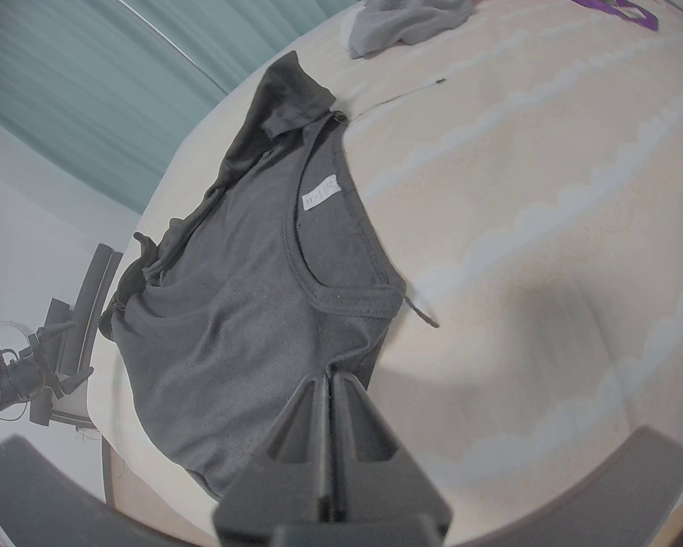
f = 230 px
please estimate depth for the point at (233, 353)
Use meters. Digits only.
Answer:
0.139
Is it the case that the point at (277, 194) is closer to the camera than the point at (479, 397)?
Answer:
No.
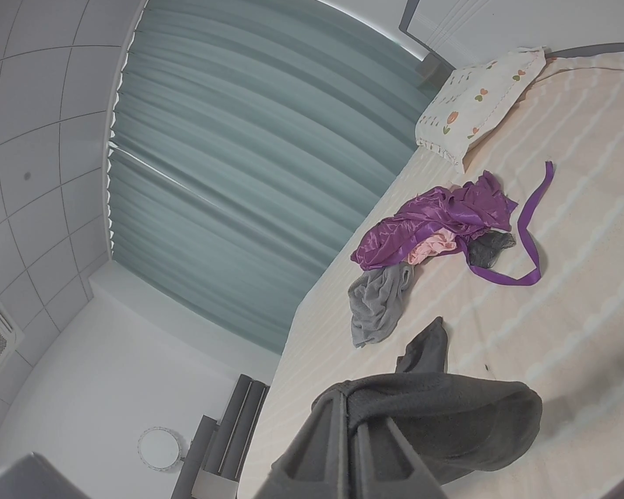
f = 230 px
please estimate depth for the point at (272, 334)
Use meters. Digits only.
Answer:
2.684
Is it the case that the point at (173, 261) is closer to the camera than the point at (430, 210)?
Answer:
No.
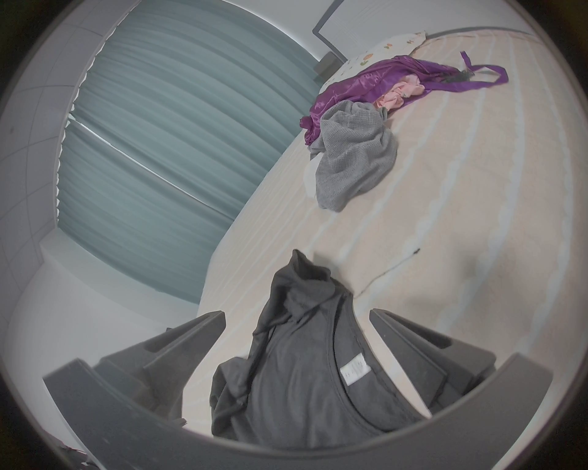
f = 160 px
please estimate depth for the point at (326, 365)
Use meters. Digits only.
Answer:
0.155
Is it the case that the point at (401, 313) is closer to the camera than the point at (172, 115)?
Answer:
Yes.
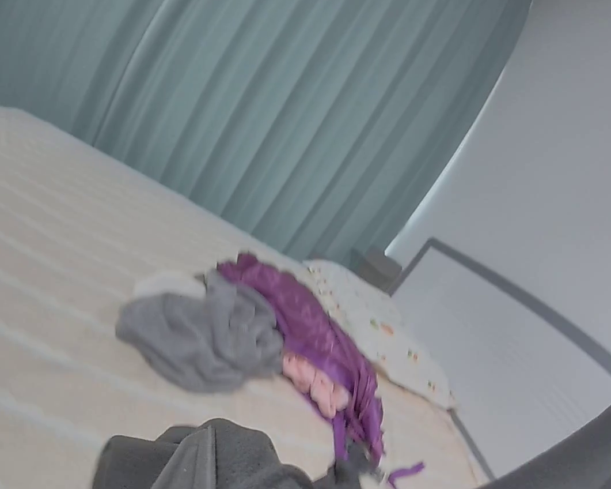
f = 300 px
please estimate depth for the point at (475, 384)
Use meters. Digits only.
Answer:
0.855
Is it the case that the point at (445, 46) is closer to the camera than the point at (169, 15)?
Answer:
No.
